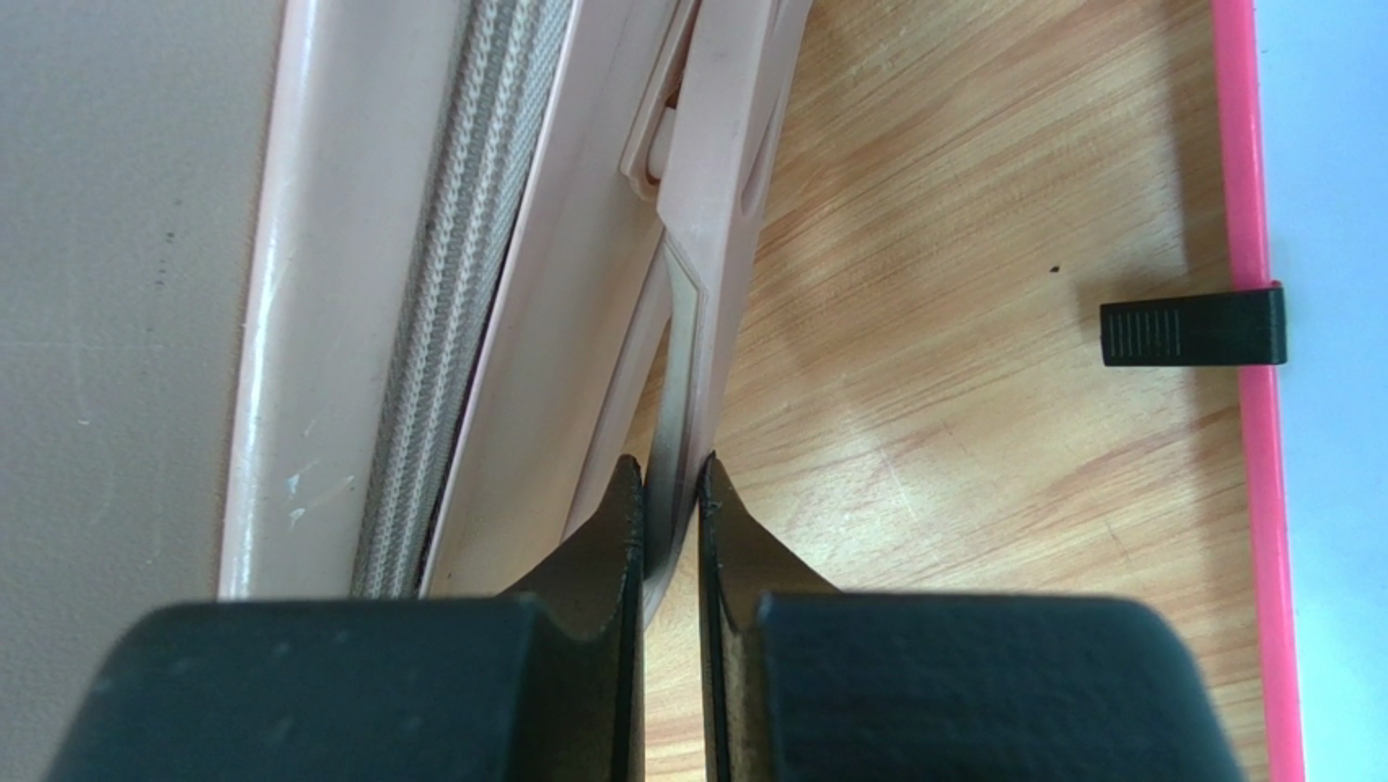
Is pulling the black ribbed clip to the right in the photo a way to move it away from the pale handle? yes
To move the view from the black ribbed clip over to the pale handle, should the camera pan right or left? left
